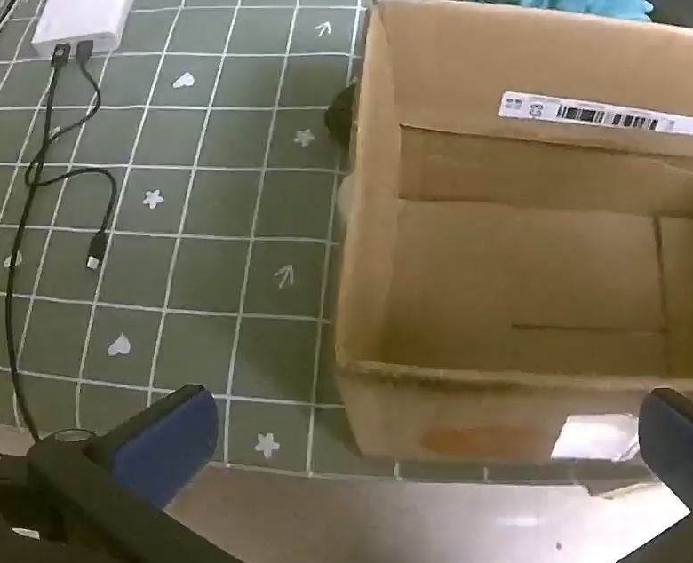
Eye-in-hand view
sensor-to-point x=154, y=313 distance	39.8 cm
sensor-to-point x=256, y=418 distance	37.0 cm
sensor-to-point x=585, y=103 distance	29.6 cm
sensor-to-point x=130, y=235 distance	41.9 cm
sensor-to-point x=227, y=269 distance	40.5 cm
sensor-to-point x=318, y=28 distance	47.6 cm
